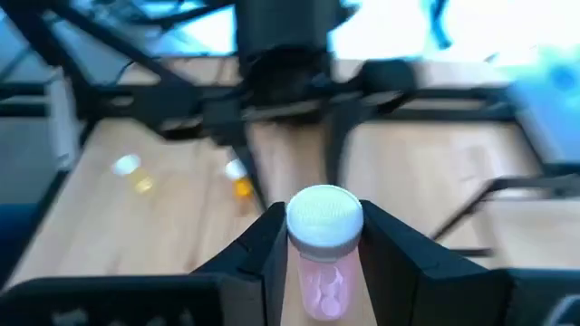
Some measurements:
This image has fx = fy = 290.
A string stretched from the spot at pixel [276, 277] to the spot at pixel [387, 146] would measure 430 millimeters.
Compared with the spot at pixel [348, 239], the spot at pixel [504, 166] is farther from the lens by 360 millimeters.
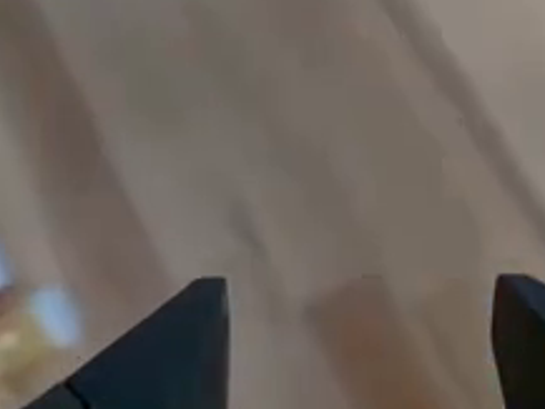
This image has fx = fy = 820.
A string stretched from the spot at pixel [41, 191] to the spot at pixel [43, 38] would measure 78 millimeters.
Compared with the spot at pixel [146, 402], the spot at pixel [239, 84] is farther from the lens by 317 millimeters.
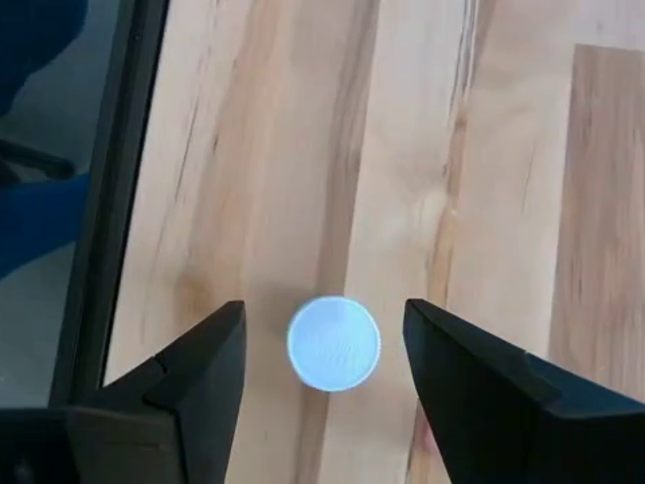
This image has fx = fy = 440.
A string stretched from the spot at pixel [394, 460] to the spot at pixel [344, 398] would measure 32 millimeters.
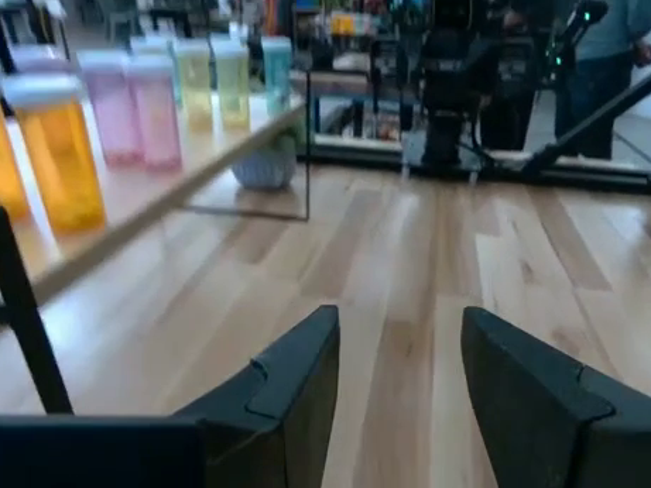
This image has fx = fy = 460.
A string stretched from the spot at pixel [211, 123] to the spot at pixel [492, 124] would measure 461 millimeters.
